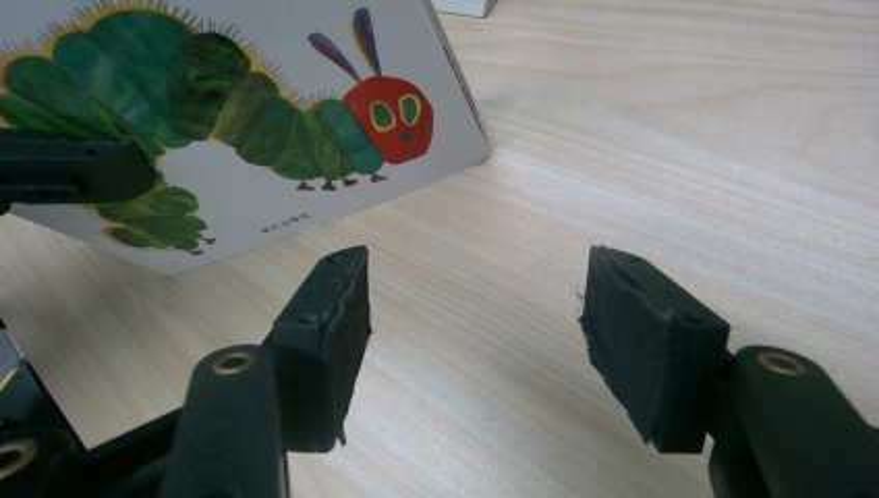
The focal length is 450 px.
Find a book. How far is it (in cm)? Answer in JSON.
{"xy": [291, 104], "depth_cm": 15.2}
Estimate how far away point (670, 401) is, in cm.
6.8
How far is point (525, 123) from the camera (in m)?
0.192
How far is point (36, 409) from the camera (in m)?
0.235
